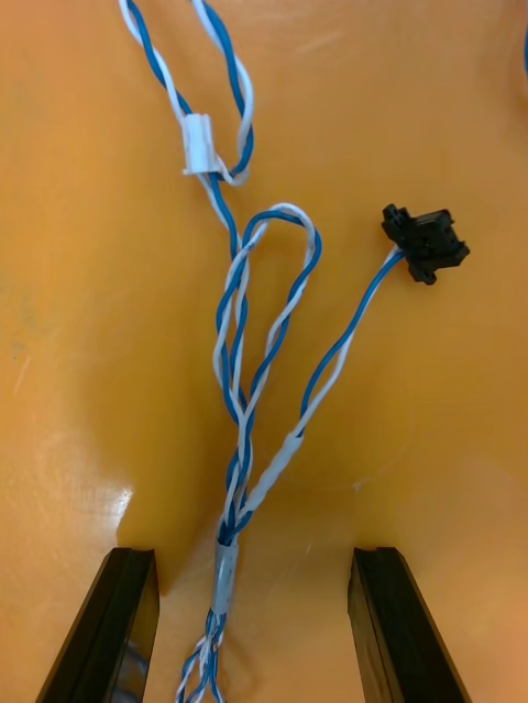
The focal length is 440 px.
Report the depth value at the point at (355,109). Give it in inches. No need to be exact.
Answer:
3 in, roughly.
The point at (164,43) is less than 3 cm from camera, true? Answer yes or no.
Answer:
no
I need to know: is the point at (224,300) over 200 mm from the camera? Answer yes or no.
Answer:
no
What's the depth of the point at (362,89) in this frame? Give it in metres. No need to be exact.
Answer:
0.07 m.
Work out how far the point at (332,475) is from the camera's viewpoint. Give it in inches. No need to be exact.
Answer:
Depth: 4 in.
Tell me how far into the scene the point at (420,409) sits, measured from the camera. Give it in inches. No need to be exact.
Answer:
Maybe 3 in.
